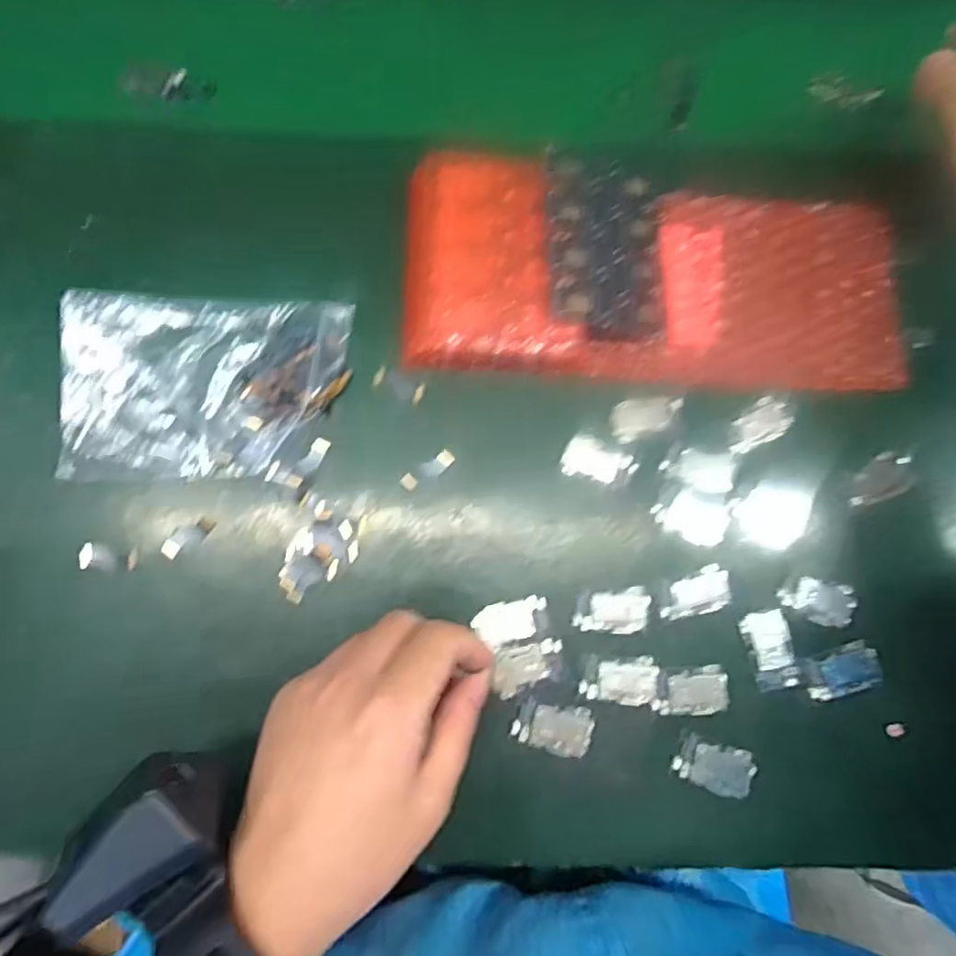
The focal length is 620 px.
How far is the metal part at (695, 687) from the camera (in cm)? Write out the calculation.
Opposite edges: (651, 706), (729, 699)
True size ≈ 3.9 cm
Size in the image = √((729 − 651)² + (706 − 699)²) = 78 px
Distance = focal length × true size ÷ size in the image = 620 × 3.9 ÷ 78 = 31.0 cm
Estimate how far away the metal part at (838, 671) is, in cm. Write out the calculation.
Opposite edges: (804, 685), (879, 659)
True size ≈ 4.1 cm
Size in the image = √((879 − 804)² + (685 − 659)²) = 79 px
Distance = focal length × true size ÷ size in the image = 620 × 4.1 ÷ 79 = 32.2 cm
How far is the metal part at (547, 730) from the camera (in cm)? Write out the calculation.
Opposite edges: (511, 726), (592, 734)
True size ≈ 4.1 cm
Size in the image = √((592 − 511)² + (734 − 726)²) = 81 px
Distance = focal length × true size ÷ size in the image = 620 × 4.1 ÷ 81 = 31.4 cm
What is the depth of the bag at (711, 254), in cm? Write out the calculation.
Opposite edges: (404, 257), (896, 289)
True size ≈ 26.8 cm
Size in the image = √((896 − 404)² + (289 − 257)²) = 493 px
Distance = focal length × true size ÷ size in the image = 620 × 26.8 ÷ 493 = 33.7 cm
